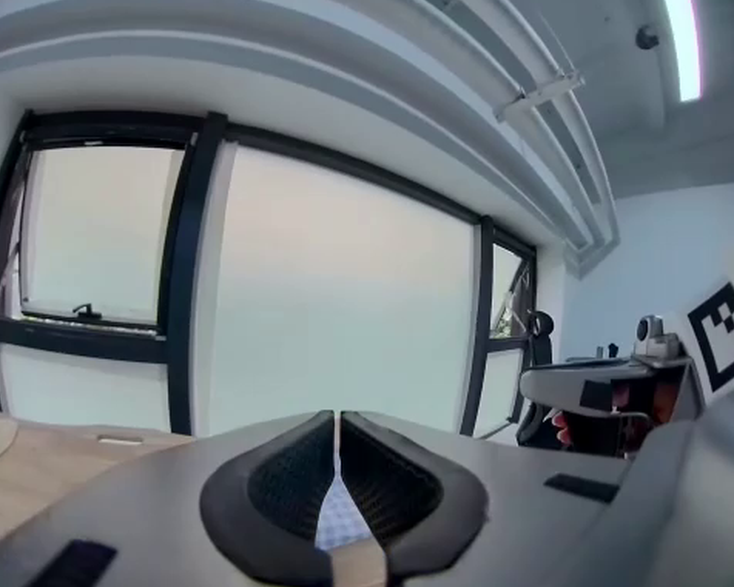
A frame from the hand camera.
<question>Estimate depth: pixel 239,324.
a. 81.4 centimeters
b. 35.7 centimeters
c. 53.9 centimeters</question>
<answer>a</answer>
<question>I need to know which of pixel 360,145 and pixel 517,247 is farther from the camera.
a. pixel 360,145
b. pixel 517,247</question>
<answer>b</answer>
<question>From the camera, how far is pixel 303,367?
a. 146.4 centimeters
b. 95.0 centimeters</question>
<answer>b</answer>
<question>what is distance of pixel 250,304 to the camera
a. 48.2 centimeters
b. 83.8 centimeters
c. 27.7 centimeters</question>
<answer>b</answer>
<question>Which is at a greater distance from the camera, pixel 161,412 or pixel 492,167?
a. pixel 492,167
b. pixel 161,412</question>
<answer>a</answer>
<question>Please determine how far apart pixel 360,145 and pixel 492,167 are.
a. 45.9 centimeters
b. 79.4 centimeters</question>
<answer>b</answer>
